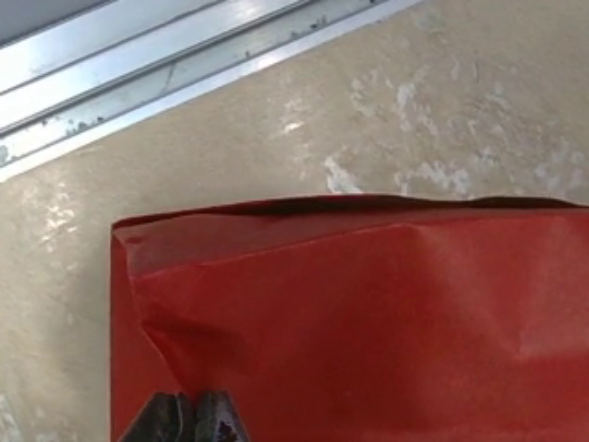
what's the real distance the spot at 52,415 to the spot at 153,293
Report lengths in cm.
About 6.5 cm
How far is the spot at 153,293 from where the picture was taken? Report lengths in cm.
About 16.9 cm
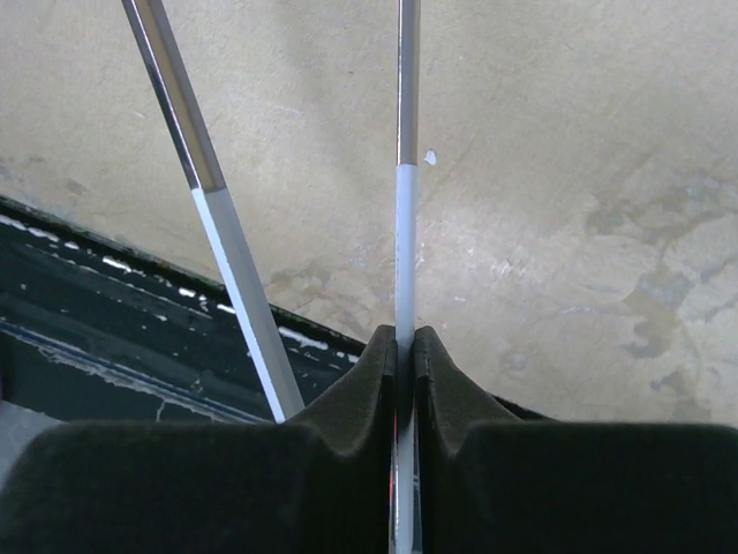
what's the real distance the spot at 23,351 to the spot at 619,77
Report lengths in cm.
About 31.4 cm
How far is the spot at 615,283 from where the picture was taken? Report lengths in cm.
About 21.9 cm
